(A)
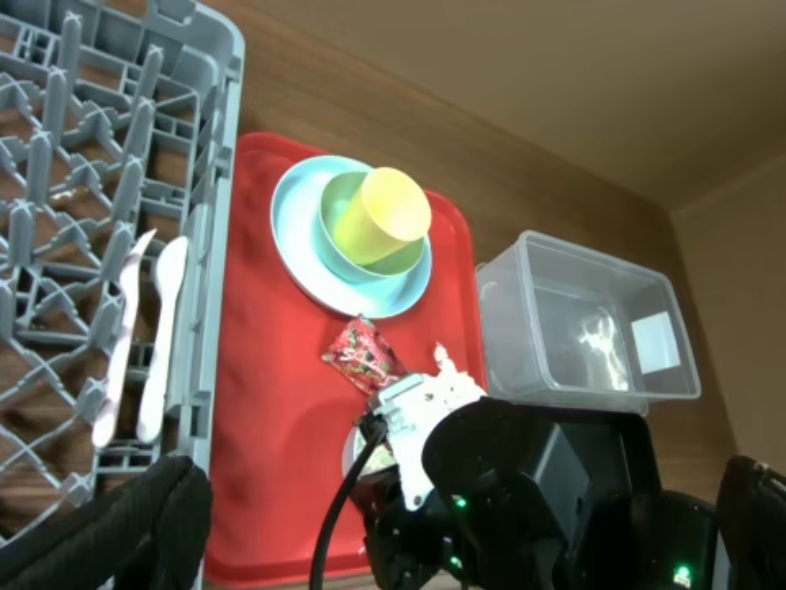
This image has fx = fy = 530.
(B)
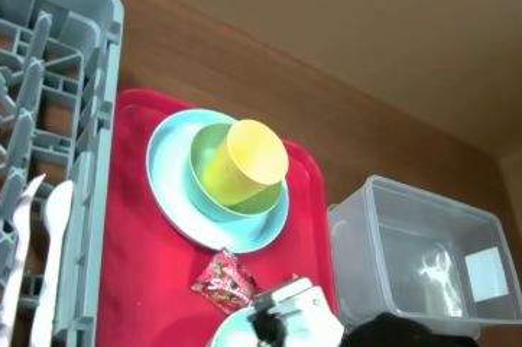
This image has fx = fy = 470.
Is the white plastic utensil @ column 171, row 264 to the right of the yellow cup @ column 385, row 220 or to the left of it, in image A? Left
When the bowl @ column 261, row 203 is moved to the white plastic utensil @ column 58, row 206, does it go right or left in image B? Left
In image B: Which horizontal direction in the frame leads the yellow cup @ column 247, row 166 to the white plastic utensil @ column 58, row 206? Left
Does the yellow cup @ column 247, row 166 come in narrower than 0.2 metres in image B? Yep
